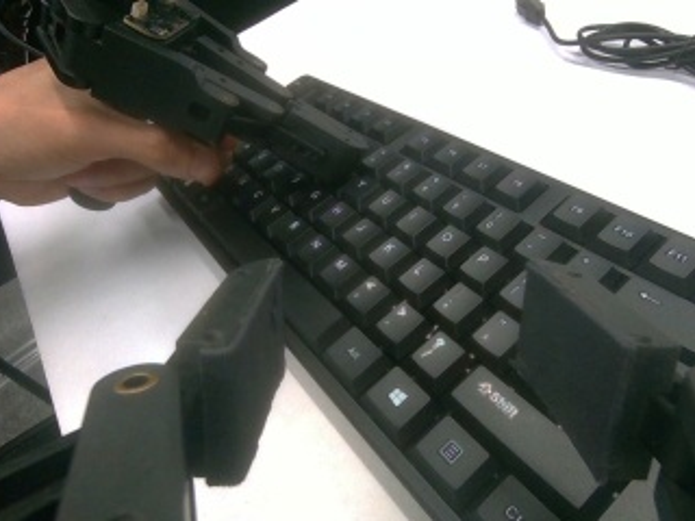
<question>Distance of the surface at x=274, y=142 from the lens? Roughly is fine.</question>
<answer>about 0.22 meters</answer>
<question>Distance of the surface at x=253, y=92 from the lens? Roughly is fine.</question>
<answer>about 0.22 meters</answer>
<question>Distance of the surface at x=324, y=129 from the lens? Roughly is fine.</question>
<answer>about 0.22 meters</answer>
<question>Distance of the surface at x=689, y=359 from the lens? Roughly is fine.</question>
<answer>about 0.13 meters</answer>
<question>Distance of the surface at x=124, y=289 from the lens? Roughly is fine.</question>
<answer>about 0.26 meters</answer>
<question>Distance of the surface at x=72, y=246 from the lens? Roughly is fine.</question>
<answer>about 0.30 meters</answer>
